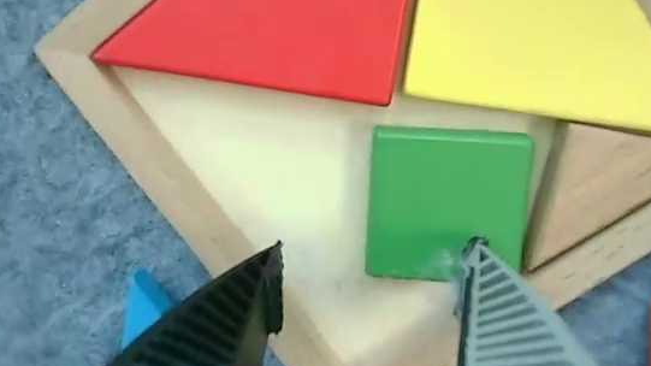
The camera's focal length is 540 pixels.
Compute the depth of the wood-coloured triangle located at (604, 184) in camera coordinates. Around 0.116m.
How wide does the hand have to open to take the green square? I'd estimate 0.035m.
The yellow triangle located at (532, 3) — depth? Looks like 0.109m.
